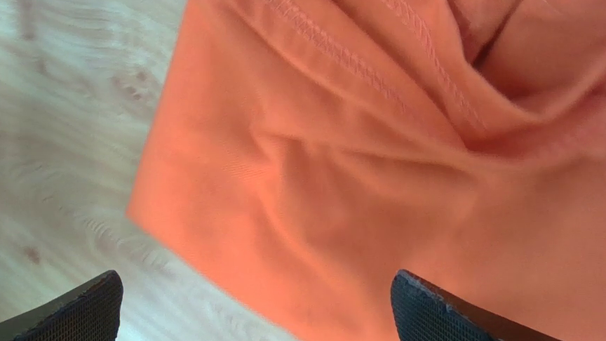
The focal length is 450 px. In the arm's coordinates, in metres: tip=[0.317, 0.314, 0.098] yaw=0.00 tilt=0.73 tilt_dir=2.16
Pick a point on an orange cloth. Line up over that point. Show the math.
Orange cloth: pixel (442, 123)
Where the gripper would land: (317, 226)
Gap right in the image ~ 0.045 m
Gap up in the image ~ 0.044 m
Image right, in the arm's axes = (cos(yaw), sin(yaw)) = (cos(0.00), sin(0.00)) = (1.000, 0.000)
Image up, in the arm's axes = (-sin(yaw), cos(yaw)) = (0.000, 1.000)
Move = gap right * image right + gap up * image up = 0.045 * (1.000, 0.000) + 0.044 * (0.000, 1.000) = (0.045, 0.044) m
Target = tip + move = (0.317, 0.314) + (0.045, 0.044) = (0.362, 0.358) m
Length of the move = sqrt(0.045**2 + 0.044**2) = 0.063 m
Already lined up (within 0.02 m)? 0.063 >= 0.02, so no
